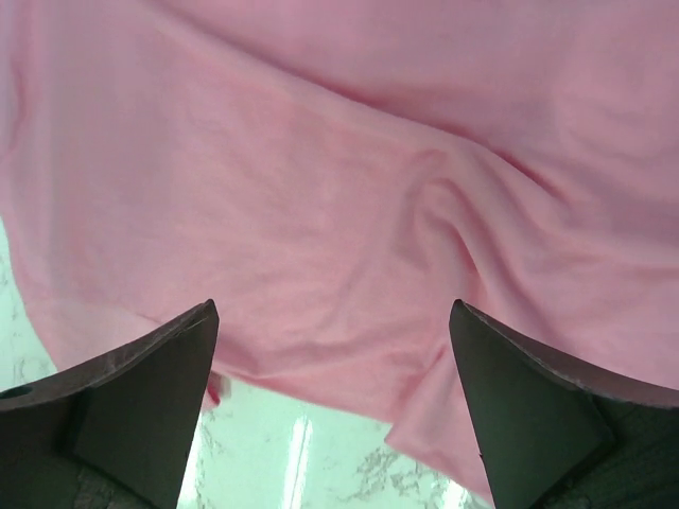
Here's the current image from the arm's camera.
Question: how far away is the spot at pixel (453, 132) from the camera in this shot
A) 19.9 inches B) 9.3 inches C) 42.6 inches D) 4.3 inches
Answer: B

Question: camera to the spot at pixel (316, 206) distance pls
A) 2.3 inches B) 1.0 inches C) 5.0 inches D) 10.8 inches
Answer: D

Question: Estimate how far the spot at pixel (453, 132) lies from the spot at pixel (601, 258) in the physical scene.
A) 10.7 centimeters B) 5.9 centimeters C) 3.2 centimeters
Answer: A

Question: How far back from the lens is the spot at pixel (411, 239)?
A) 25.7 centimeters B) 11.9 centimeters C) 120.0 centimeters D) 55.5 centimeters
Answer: A

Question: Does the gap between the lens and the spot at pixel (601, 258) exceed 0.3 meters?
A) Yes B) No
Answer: B

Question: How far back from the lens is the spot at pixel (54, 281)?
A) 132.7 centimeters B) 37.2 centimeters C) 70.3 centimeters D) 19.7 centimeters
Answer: B

